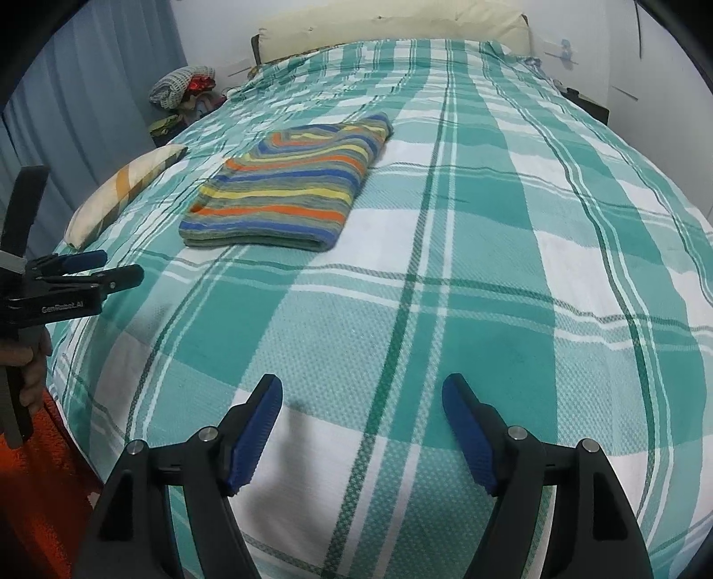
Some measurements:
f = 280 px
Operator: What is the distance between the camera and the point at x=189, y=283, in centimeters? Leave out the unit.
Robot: 20.4
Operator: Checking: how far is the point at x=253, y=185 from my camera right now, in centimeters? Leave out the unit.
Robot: 26.5
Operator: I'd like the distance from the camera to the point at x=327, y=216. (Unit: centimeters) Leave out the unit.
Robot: 21.7
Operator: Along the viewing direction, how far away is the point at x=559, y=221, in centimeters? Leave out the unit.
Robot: 18.8
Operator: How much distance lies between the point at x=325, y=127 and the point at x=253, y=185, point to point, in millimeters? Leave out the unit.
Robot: 175
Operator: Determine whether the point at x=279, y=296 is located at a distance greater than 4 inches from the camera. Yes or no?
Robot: Yes.
